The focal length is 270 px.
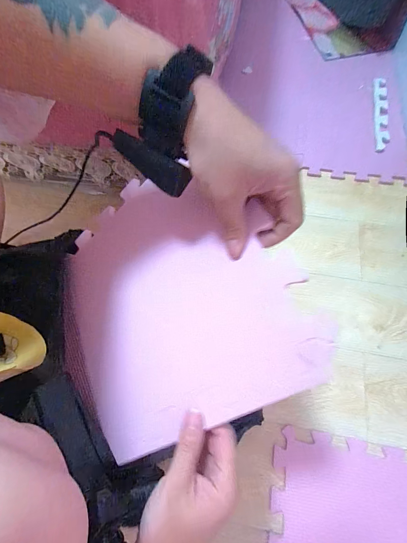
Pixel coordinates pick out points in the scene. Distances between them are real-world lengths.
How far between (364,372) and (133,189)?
50.9cm

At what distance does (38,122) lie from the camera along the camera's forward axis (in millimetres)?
343

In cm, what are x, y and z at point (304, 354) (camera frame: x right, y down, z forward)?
(19.1, 15.7, 50.7)

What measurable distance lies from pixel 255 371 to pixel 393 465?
0.853 feet

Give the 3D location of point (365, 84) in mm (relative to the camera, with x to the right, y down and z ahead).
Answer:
(462, -535, 765)

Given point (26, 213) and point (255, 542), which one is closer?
point (255, 542)

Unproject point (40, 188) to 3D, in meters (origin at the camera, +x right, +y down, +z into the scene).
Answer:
(-0.418, -0.213, 0.686)

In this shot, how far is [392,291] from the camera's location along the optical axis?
556 mm

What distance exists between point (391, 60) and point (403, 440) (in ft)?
3.22

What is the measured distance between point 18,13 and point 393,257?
689 millimetres

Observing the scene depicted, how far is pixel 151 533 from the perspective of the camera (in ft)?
0.68

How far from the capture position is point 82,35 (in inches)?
6.87

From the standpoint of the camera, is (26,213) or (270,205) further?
(26,213)

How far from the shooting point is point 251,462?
0.45 meters

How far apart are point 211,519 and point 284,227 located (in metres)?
0.25

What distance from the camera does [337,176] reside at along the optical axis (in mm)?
667

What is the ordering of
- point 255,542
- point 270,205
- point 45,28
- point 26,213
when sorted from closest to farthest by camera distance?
1. point 45,28
2. point 270,205
3. point 255,542
4. point 26,213

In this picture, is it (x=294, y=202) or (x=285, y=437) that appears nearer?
(x=294, y=202)

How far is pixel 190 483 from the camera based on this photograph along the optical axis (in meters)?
0.22

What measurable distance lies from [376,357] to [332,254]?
0.22m

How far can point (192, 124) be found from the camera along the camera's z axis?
0.19 m

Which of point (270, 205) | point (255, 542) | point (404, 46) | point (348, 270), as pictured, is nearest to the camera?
point (270, 205)

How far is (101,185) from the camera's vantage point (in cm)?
62.3
